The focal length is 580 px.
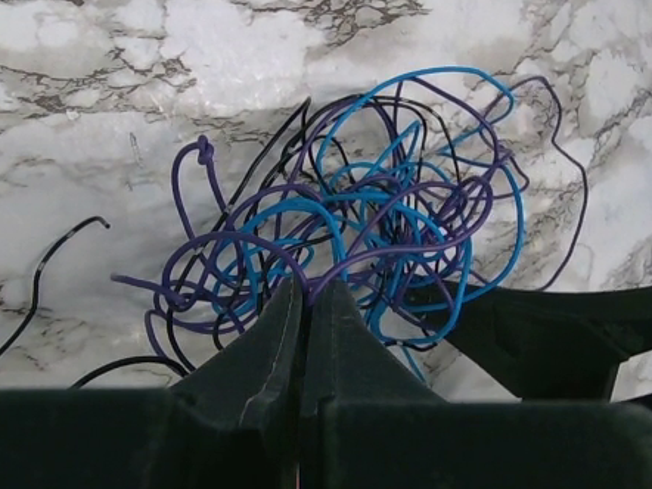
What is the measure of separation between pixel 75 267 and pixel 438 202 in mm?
163

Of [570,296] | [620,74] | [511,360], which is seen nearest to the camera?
[570,296]

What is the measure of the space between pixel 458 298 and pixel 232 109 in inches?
4.53

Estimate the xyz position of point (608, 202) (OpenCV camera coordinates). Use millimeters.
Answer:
(187, -28, 374)

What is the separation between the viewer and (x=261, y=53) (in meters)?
0.213

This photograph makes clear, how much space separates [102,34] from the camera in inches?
7.07

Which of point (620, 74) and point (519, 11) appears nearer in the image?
point (519, 11)

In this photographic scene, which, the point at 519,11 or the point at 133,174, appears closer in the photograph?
the point at 133,174

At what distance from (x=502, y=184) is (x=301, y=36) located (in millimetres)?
142

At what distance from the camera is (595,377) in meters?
0.228

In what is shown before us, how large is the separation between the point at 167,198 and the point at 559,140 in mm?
241

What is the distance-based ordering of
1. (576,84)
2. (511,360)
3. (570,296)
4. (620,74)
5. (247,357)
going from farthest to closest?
(620,74) → (576,84) → (511,360) → (570,296) → (247,357)

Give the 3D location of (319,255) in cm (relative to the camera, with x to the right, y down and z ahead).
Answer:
(-0.3, 0.4, 23.6)

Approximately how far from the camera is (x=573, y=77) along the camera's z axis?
33.8 centimetres

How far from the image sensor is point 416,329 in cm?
27.5

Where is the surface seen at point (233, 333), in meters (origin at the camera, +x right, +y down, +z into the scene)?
(-0.034, 0.033, 0.218)

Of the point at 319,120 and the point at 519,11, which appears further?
the point at 519,11

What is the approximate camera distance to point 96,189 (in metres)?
0.184

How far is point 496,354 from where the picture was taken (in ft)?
0.818

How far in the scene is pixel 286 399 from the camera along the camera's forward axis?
0.246 feet

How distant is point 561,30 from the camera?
0.326 meters

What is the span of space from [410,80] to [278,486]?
228 millimetres
